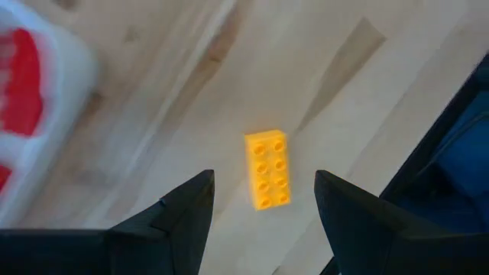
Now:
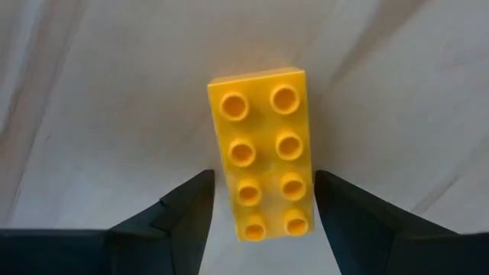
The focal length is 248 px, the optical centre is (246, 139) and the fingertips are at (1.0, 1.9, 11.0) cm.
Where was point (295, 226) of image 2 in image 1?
[283, 199]
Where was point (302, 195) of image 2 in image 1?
[285, 185]
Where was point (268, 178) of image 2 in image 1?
[271, 179]
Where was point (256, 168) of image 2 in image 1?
[266, 175]
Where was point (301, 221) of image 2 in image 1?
[285, 197]
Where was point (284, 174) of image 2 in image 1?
[277, 176]
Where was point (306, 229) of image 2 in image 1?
[287, 200]
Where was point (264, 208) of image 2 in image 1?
[270, 192]
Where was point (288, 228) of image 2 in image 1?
[280, 201]
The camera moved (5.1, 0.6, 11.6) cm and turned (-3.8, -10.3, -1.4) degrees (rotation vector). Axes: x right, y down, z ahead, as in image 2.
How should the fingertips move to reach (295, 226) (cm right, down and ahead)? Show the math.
In image 1: (283, 199)
Lens distortion: small
Without the rotation = (283, 199) rotated by (3.8, 10.3, 1.4) degrees = (328, 185)
Parallax in y = 185 - 226 = -41 px
Pixels from centre = 185 - 139 = 46 px
Depth = (focal length * move down - pixels from centre * move ahead) / parallax = (248 * 0.6 - 46 * 11.6) / (-41) = (148.8 - 533.6) / (-41) = -384.8 / (-41) = 9.4 cm
Right of the camera = (x - centre x) * depth / focal length = (295 - 246) * 9.4 / 248 = 1.9 cm
Down from the camera = (y - centre y) * depth / focal length = (226 - 139) * 9.4 / 248 = 3.3 cm
From the fingertips = (right, down, depth) - fingertips = (1.9, 3.3, 9.4) - (1.0, 1.9, 11.0) = (0.9, 1.4, -1.6) cm
If I closed now, would that point be between the fingertips? yes
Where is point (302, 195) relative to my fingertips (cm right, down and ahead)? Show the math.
In image 1: (285, 185)
Lens distortion: small
Without the rotation = (285, 185) rotated by (3.8, 10.3, 1.4) degrees = (331, 171)
Parallax in x = 331 - 302 = 29 px
Pixels from centre = 331 - 246 = 85 px
Depth = (focal length * move right - pixels from centre * move ahead) / parallax = (248 * 5.1 - 85 * 11.6) / 29 = (1264.8 - 986) / 29 = 278.8 / 29 = 9.6 cm
Right of the camera = (x - centre x) * depth / focal length = (302 - 246) * 9.6 / 248 = 2.2 cm
Down from the camera = (y - centre y) * depth / focal length = (195 - 139) * 9.6 / 248 = 2.2 cm
From the fingertips = (right, down, depth) - fingertips = (2.2, 2.2, 9.6) - (1.0, 1.9, 11.0) = (1.2, 0.3, -1.4) cm
If I closed now, would that point be between the fingertips? yes
